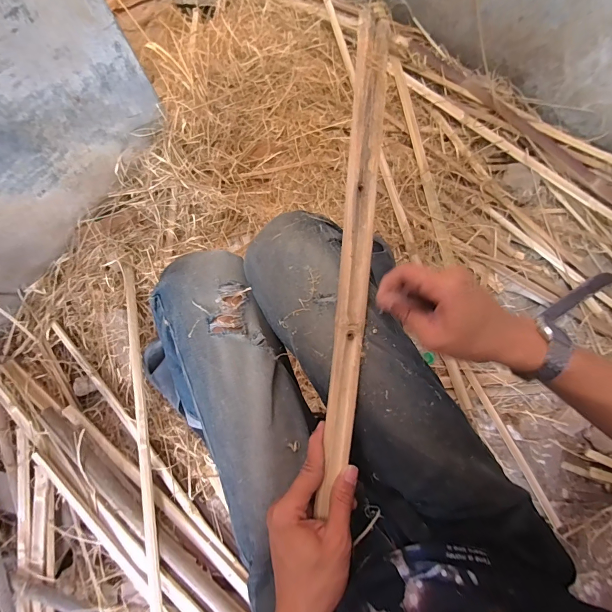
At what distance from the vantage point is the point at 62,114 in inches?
25.03

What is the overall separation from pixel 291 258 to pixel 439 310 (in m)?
0.15

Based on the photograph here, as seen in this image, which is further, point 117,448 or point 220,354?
point 117,448

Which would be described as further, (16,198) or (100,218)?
(100,218)

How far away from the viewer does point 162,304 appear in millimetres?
410

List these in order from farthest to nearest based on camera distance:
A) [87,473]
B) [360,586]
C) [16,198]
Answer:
[87,473]
[16,198]
[360,586]

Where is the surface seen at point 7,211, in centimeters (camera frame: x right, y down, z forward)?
(-60.8, -19.9, 68.5)

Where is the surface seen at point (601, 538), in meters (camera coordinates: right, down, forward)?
(0.612, 0.472, 0.763)

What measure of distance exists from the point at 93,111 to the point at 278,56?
0.49 meters

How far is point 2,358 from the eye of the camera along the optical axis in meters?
0.84

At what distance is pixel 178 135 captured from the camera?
2.691ft

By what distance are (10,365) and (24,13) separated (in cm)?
72.9

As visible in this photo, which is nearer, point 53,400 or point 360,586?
point 360,586

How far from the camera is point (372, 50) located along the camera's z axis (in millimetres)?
325

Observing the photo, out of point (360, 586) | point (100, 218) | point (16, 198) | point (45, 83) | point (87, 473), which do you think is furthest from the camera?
point (100, 218)

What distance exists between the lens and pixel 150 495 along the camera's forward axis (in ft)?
2.41

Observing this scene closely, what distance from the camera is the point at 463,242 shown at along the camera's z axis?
84.5 cm

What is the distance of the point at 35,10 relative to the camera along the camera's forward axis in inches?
19.65

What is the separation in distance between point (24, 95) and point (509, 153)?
1067 mm

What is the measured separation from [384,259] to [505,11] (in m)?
0.69

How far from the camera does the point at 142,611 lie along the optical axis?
74.7 cm

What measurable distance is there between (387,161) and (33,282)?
94.1 centimetres

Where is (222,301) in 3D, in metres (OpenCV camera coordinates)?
(-0.091, -0.009, 0.379)
